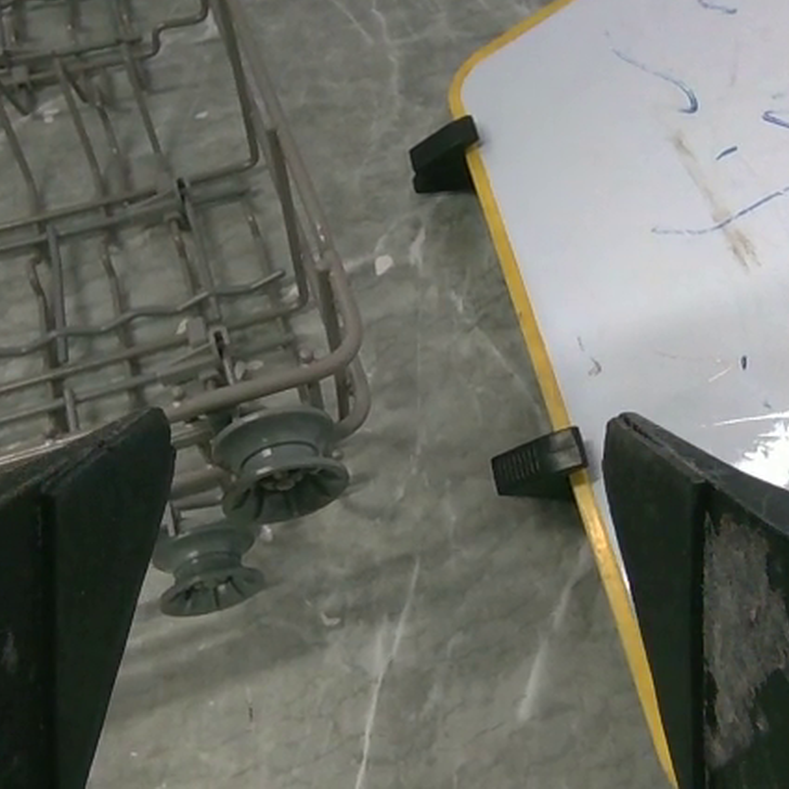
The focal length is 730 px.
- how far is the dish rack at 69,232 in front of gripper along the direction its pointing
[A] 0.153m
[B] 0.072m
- A
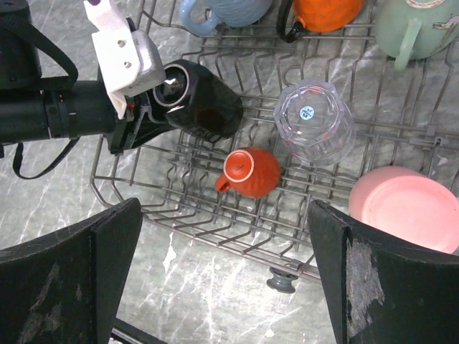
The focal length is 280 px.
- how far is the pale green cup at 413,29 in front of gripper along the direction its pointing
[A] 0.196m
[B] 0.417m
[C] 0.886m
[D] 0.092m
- A
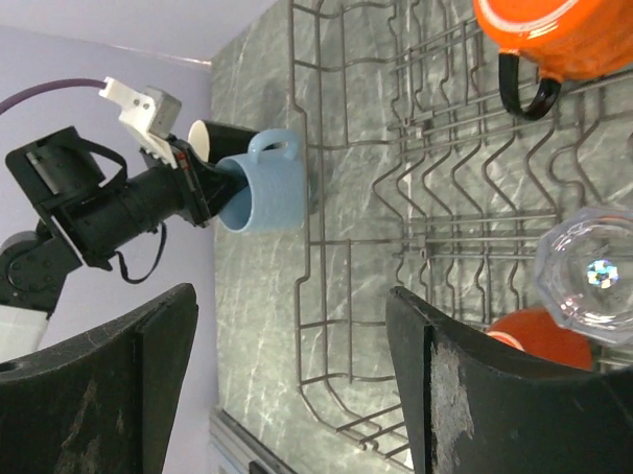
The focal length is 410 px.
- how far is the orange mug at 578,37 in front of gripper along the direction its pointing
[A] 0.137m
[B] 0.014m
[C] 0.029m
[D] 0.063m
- A
